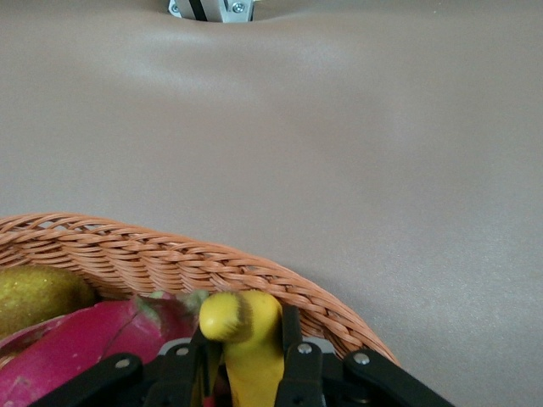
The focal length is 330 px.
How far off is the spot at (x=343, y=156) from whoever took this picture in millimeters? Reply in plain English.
About 261 millimetres from the camera.
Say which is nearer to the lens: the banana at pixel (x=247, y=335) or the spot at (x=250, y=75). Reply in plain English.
the banana at pixel (x=247, y=335)
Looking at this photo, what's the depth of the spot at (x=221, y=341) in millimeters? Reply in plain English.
131 millimetres.
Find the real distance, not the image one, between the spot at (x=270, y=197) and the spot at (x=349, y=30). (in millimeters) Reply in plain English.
Roughly 172 millimetres.
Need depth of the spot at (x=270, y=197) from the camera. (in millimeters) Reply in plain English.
The spot at (x=270, y=197) sits about 257 millimetres away.
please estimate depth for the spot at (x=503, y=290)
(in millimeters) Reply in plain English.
Depth: 221 millimetres.
